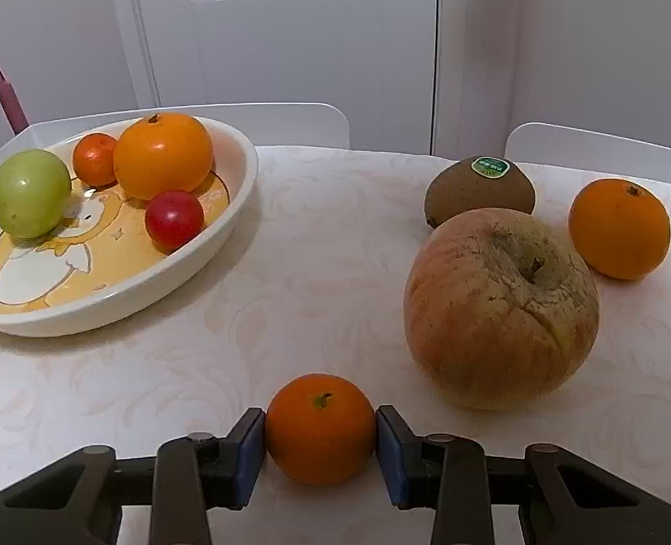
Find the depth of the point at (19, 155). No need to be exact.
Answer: Approximately 23 centimetres
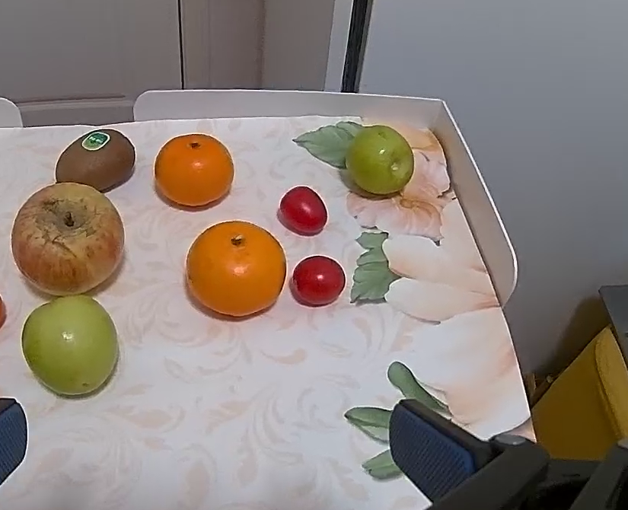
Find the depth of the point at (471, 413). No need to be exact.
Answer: Approximately 33 centimetres
